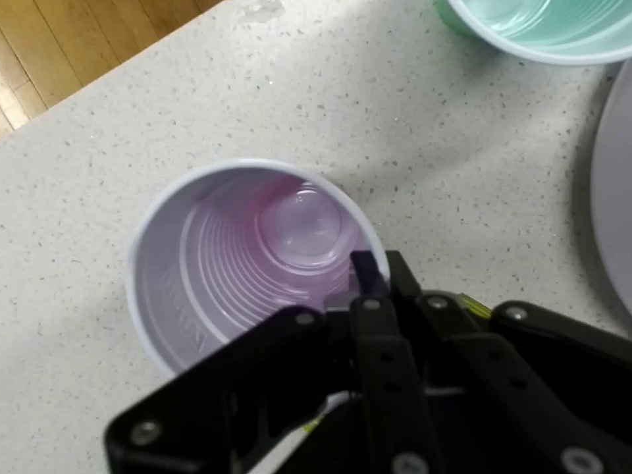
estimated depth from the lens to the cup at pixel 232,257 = 22.8 centimetres.
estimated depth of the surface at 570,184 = 26.5 centimetres.
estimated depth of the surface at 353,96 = 26.4 centimetres.
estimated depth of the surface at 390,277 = 15.1 centimetres.
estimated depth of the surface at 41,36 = 114.8 centimetres.
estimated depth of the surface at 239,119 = 27.4 centimetres.
